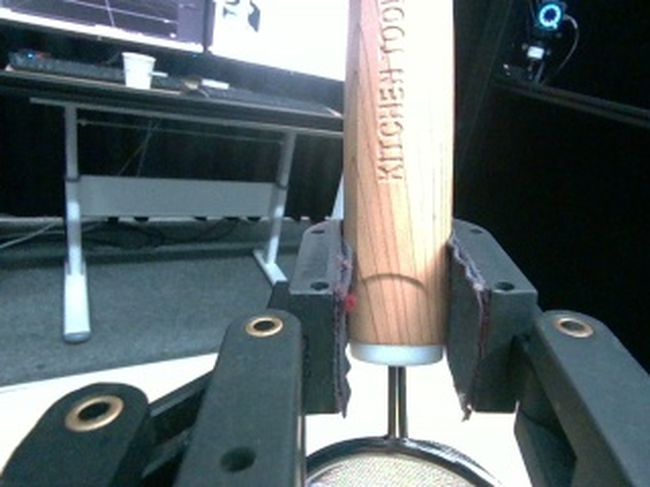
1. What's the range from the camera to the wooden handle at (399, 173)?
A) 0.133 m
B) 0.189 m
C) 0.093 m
C
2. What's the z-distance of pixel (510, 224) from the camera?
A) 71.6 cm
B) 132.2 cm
B
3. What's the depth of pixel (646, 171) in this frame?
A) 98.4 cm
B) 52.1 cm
A
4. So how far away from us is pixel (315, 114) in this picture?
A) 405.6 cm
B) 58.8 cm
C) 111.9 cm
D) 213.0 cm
C
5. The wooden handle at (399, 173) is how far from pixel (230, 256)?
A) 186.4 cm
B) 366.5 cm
A
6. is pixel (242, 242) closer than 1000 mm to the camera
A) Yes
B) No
B
